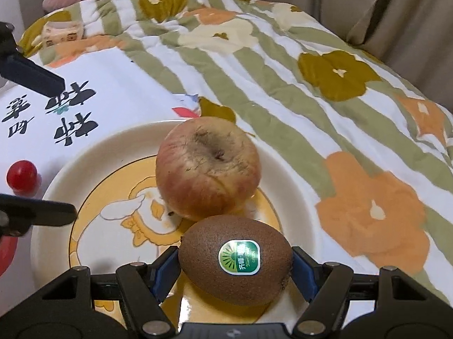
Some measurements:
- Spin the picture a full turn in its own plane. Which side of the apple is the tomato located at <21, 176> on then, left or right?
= left
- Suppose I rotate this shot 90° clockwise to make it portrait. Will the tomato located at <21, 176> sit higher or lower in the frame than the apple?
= higher
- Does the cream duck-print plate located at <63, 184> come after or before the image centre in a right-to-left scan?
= after
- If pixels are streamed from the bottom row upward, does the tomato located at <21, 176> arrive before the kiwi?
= no
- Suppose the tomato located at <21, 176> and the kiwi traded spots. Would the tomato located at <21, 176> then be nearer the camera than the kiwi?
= yes
